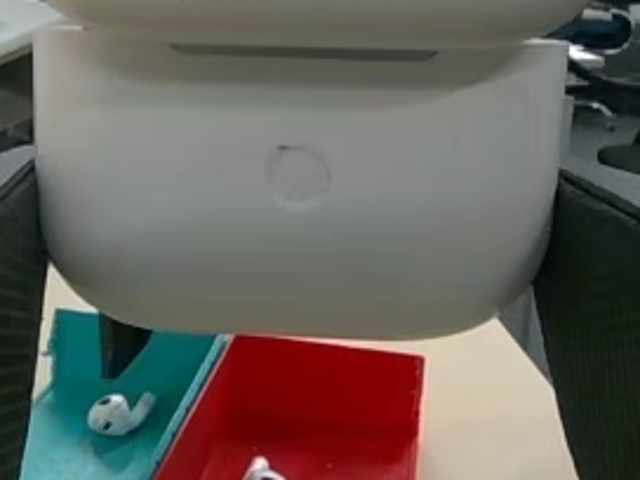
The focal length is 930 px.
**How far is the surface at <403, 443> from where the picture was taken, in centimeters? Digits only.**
43.2

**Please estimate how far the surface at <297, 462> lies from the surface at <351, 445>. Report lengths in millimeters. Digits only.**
27

